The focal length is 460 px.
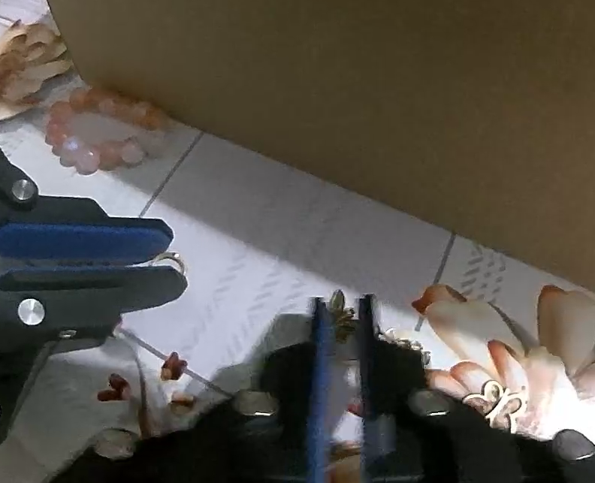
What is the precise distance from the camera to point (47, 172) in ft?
0.54

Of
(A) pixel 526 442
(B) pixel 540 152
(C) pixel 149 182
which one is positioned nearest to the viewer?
(A) pixel 526 442

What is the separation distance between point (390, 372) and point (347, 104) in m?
0.07

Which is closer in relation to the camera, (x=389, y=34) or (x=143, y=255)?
(x=389, y=34)

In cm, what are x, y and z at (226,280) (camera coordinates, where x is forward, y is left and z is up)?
(14.1, 2.2, -1.2)

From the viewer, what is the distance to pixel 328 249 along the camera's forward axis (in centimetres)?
14.4

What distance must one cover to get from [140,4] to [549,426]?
6.80 inches

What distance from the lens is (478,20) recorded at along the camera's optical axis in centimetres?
7.3

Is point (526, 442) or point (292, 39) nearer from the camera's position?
point (526, 442)

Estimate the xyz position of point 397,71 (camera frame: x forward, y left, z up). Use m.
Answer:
(0.096, -0.022, 0.037)

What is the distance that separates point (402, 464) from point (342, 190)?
0.330ft

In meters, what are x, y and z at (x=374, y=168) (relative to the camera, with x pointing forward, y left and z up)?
(0.134, -0.023, 0.021)

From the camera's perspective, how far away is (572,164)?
3.56 inches

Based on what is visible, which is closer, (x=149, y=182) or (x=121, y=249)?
(x=121, y=249)

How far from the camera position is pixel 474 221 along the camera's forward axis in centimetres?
13.1

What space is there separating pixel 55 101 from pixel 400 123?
0.524 ft

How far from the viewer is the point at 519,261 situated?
0.447 ft

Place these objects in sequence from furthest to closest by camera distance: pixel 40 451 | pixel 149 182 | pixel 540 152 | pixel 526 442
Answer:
1. pixel 149 182
2. pixel 40 451
3. pixel 540 152
4. pixel 526 442

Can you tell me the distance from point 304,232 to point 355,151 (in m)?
0.03

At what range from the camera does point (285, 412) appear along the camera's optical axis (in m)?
0.08

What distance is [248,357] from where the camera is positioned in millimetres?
130

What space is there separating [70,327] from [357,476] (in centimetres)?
8.3

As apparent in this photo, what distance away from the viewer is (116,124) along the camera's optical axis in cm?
17.2
